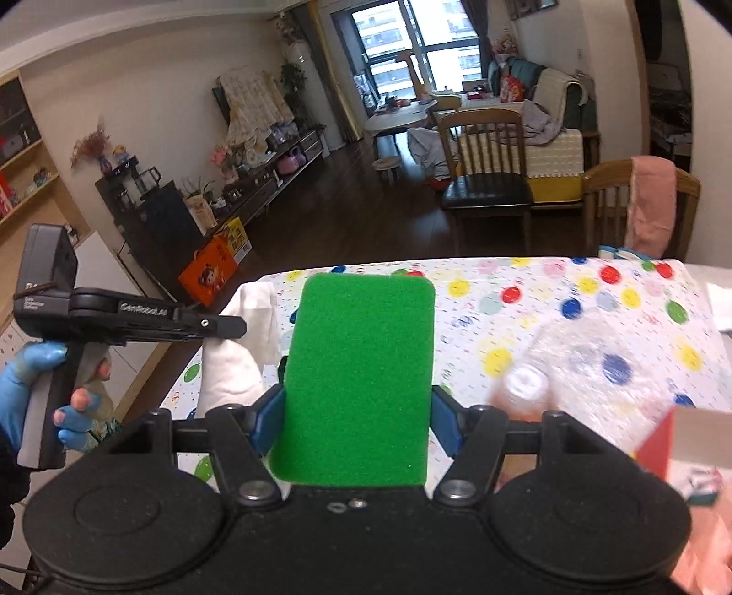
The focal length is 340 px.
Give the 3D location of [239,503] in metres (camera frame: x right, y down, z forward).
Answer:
(-0.023, 0.037, 0.055)

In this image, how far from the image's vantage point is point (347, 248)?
7.412 feet

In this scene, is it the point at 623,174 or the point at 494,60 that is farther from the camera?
the point at 494,60

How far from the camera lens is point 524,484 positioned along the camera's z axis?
5.7 cm

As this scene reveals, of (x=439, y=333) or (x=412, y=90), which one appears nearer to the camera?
(x=439, y=333)

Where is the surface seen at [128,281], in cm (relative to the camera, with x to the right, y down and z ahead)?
(-147.1, -18.8, 180.4)

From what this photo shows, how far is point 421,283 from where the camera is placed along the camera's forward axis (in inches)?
6.16

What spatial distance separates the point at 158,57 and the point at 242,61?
122.5 cm

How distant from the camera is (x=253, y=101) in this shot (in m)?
3.105

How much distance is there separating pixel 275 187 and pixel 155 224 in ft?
5.067

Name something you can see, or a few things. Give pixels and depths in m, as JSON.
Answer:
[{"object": "green sponge", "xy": [361, 380], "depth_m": 0.138}]

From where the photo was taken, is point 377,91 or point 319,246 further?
point 377,91

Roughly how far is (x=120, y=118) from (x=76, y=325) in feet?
9.248

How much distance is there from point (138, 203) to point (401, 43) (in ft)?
12.499

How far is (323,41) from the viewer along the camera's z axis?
3.472 metres

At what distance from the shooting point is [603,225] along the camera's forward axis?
31.28 inches

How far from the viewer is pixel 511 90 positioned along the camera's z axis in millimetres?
2330

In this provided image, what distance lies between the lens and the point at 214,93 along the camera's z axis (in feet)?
8.802
